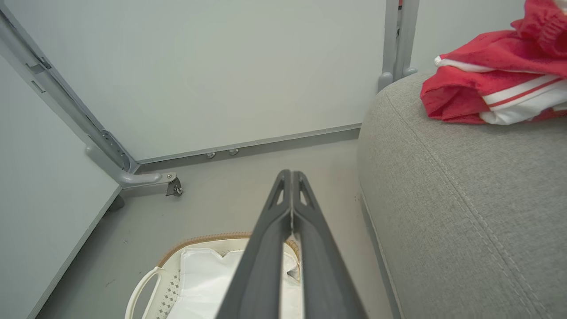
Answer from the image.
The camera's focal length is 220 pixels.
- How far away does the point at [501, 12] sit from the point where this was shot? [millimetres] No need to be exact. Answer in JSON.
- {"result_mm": 516}
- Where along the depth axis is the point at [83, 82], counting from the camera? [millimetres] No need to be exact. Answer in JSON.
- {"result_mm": 693}
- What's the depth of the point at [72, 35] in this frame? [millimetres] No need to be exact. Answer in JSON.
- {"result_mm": 591}
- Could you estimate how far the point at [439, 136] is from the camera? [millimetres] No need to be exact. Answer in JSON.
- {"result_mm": 258}
